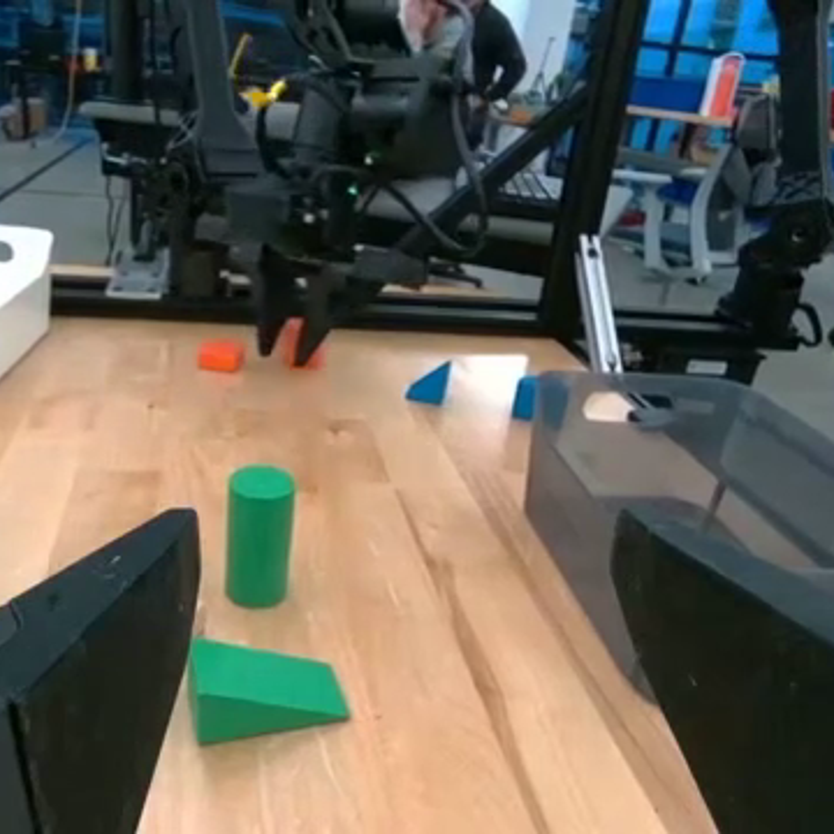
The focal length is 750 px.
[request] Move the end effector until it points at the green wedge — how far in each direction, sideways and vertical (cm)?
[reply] left 3.6cm; down 13.3cm
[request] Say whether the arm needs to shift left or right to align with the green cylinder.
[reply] left
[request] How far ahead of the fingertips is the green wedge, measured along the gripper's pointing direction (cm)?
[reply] around 13.2cm
